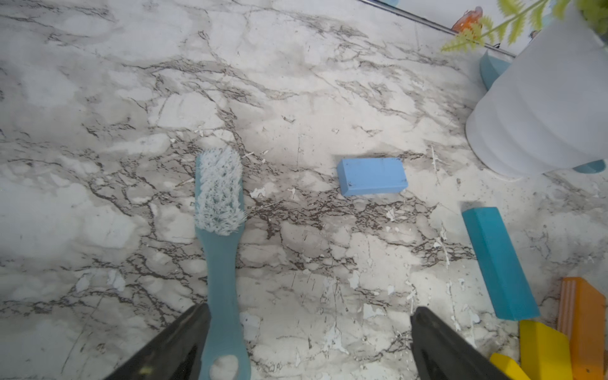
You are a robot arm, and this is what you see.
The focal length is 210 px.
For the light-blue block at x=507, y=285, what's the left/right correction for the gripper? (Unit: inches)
right: 6.6 inches

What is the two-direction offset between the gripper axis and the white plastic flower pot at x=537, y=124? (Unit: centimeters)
right: 19.9 centimeters, up: 5.5 centimeters

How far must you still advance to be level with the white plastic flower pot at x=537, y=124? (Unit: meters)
0.128 meters

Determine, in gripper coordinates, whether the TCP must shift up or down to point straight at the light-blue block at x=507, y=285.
down

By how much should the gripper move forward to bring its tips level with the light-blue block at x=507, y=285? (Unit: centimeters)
6.5 centimeters

